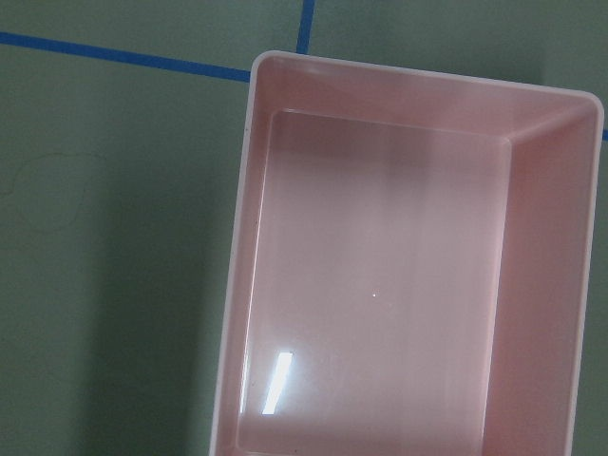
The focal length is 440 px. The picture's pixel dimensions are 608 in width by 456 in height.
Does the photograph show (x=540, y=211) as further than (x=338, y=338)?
No

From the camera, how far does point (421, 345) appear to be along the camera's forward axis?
15.44 inches

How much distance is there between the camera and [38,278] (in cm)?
37.9

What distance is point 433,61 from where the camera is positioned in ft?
1.309

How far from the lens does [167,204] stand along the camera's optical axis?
38.5cm

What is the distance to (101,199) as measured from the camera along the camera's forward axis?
0.382 m

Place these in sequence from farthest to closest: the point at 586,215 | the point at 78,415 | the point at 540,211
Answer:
the point at 78,415
the point at 540,211
the point at 586,215

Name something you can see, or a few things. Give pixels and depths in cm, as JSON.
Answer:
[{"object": "pink bin", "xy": [399, 286], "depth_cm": 39.1}]

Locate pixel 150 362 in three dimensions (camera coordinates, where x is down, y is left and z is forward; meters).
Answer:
(0.118, 0.134, 0.382)

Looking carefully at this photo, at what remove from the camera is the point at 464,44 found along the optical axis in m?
0.401

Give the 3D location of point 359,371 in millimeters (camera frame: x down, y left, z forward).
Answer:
(129, -48, 389)

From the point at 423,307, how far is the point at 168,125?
277mm

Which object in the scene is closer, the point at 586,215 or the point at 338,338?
the point at 586,215

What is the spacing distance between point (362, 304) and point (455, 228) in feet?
0.355

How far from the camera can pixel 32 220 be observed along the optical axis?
379 mm

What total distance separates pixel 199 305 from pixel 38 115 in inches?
8.50

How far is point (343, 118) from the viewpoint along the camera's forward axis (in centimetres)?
39.1

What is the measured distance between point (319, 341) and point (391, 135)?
7.65 inches
